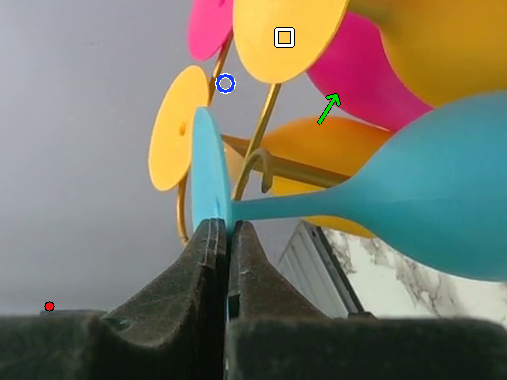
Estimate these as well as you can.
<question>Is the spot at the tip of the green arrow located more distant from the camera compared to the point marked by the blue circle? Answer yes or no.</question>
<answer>No.</answer>
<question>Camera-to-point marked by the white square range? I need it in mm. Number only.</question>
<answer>177</answer>
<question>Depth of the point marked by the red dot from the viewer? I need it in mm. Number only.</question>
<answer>784</answer>
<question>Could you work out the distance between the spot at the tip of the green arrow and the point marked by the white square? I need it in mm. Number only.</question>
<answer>144</answer>
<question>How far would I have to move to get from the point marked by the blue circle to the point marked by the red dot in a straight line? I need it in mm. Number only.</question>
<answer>462</answer>
